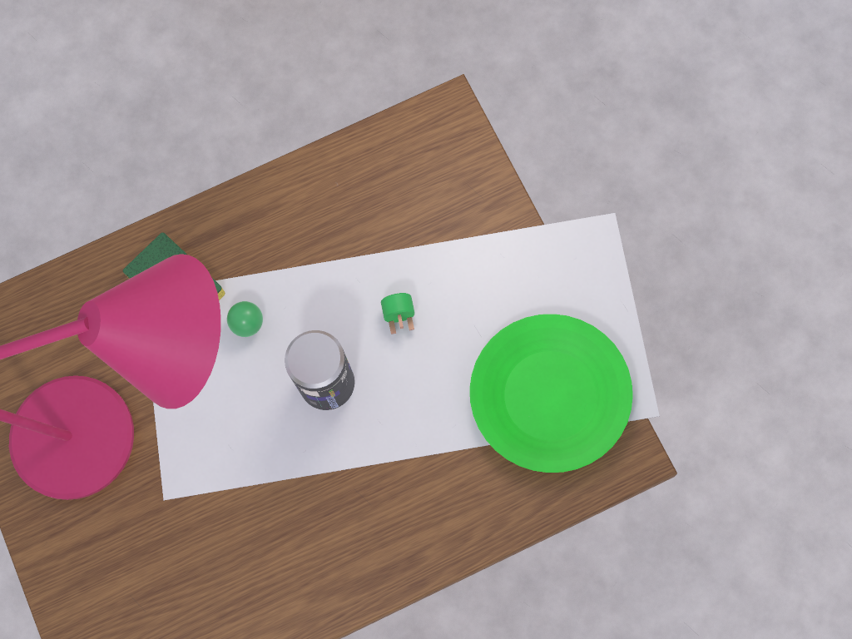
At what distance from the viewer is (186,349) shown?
3.735ft

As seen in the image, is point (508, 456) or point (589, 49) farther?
point (589, 49)

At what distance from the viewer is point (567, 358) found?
151.5cm

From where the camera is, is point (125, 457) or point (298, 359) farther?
point (125, 457)

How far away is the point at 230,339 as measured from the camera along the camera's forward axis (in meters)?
1.546

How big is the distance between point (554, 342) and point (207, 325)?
0.511 m

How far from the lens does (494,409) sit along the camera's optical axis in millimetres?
1496

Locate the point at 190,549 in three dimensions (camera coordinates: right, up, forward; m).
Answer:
(-0.270, -0.265, 1.479)

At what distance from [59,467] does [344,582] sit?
14.14 inches

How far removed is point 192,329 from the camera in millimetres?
1138

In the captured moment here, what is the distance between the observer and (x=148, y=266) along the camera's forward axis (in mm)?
1547

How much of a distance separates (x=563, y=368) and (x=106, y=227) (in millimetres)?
1071

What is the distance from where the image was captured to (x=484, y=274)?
5.095ft

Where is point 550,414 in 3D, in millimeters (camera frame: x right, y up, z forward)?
(145, -111, 1498)

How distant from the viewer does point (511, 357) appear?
4.968 ft

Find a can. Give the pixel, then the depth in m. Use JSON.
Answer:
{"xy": [319, 369], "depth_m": 1.404}

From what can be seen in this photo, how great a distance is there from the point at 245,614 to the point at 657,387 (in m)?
0.932

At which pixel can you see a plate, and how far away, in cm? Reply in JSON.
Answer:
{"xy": [551, 393], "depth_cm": 150.5}

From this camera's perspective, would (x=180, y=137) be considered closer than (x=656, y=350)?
No
